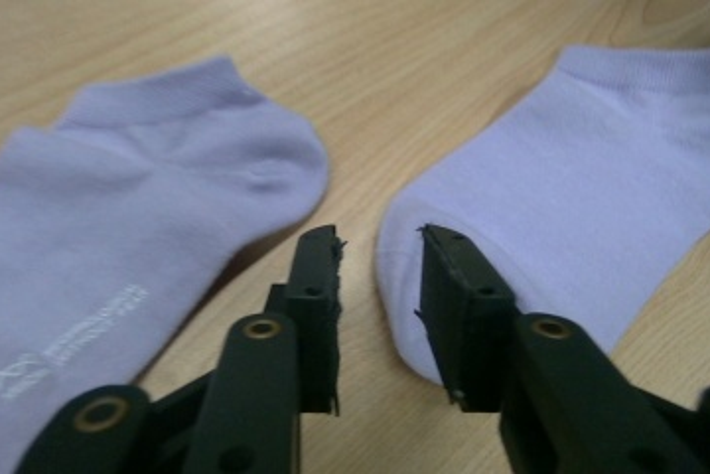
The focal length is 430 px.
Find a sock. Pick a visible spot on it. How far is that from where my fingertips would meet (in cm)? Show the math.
Where the fingertips would meet: pixel (372, 265), depth ~ 11.4 cm
Sock: pixel (594, 182), depth ~ 16.2 cm
Ahead = object depth - fingertip depth = 16.2 - 11.4 = 4.8 cm
Right of the fingertips ~ 8.9 cm
Down from the fingertips ~ -2.8 cm
Distance = sqrt(ahead**2 + right**2 + down**2) = sqrt(4.8**2 + 8.9**2 + (-2.8)**2) = 10.5 cm
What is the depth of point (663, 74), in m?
0.180
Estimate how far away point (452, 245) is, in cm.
8.6
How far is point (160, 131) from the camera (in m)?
0.148
